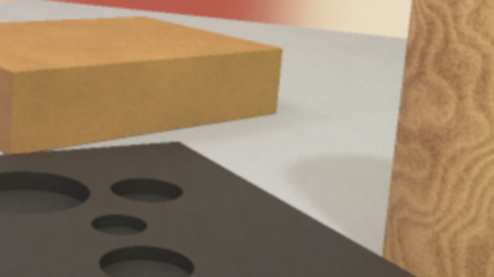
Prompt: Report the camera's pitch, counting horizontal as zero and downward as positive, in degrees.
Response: 15°.

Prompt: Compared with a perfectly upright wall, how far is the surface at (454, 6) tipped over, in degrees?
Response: 0°.

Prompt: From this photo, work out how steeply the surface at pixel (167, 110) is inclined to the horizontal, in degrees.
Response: 90°.

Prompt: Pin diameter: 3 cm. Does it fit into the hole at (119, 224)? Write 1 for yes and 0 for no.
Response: 0

